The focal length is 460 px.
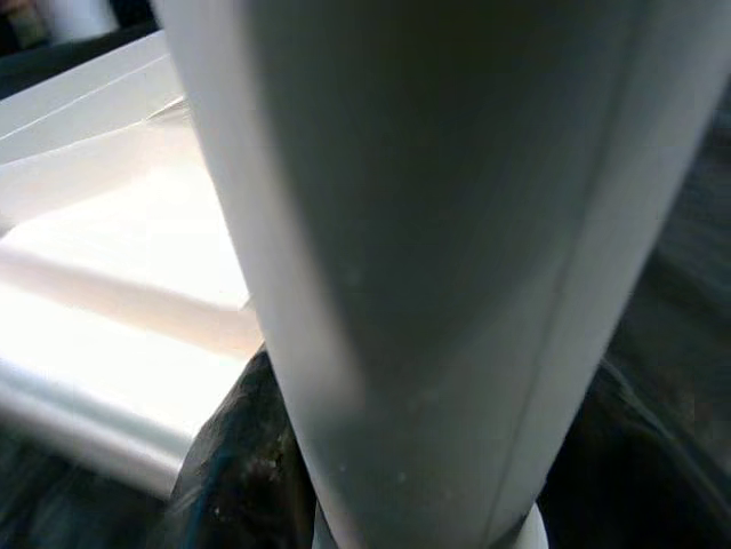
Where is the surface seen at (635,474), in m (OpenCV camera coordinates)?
(0.034, 0.026, 0.057)

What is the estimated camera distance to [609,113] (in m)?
0.041

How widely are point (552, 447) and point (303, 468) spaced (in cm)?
3.3

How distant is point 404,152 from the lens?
0.040 m

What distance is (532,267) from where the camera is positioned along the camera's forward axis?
0.156 feet

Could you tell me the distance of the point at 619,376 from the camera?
6.5 cm

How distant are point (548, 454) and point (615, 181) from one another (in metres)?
0.037

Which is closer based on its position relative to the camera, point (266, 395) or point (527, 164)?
point (527, 164)

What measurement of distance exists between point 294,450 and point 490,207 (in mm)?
41

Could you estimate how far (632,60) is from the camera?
0.039 meters

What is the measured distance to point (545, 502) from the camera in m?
0.064

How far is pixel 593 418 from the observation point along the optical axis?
6.1 cm

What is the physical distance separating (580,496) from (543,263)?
0.034 meters

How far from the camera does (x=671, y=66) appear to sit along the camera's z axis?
4.2 centimetres

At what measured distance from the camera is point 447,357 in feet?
0.172

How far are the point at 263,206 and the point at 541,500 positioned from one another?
5.5 cm

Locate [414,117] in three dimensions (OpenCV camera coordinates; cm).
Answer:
(0.4, -1.3, 3.9)

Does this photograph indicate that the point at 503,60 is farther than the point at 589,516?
No

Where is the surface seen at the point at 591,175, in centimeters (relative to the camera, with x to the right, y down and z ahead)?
(2.2, -0.9, 4.4)

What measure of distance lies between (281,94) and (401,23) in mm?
12
